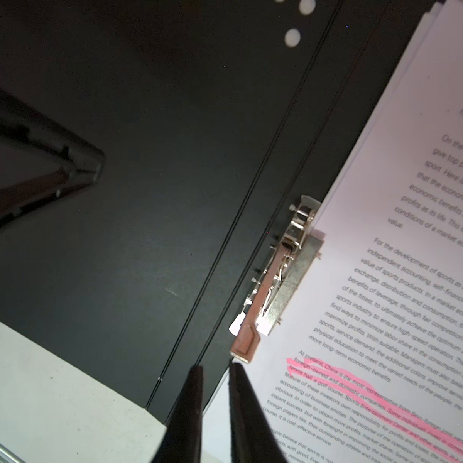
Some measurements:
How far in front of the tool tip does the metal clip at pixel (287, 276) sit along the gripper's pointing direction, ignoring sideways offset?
74 millimeters
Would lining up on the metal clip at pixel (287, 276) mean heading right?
yes
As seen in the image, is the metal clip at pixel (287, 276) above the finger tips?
yes
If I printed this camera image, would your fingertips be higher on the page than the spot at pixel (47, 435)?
yes
